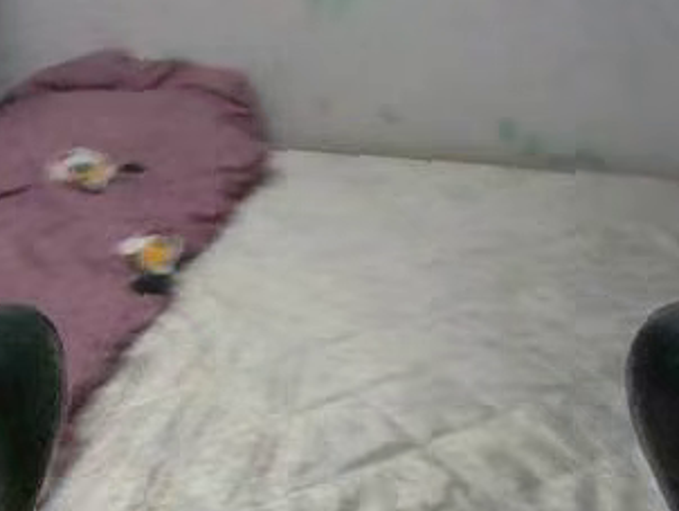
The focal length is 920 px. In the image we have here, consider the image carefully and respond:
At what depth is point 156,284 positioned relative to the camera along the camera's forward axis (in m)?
1.03

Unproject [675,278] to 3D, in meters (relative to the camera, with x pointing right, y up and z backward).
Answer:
(0.398, -0.028, -1.111)

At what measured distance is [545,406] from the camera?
2.790 feet

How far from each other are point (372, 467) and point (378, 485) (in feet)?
0.07

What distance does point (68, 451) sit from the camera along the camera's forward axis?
764 mm

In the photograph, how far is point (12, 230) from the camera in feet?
3.69

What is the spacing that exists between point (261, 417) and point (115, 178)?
59.0 cm

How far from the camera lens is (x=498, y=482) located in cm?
74.4

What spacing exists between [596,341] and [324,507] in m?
0.39

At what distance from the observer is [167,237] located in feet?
3.62

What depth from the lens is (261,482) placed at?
2.406 feet

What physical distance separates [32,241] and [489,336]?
54.8 centimetres

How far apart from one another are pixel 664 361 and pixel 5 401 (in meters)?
0.07

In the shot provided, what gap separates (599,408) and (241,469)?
33.5 centimetres

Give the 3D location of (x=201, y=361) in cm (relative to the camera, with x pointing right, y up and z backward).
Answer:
(-13.8, -10.6, -90.5)

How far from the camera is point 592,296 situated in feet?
3.47

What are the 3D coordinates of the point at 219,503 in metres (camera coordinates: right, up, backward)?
(-0.095, -0.195, -0.711)

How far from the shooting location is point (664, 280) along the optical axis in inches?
43.41
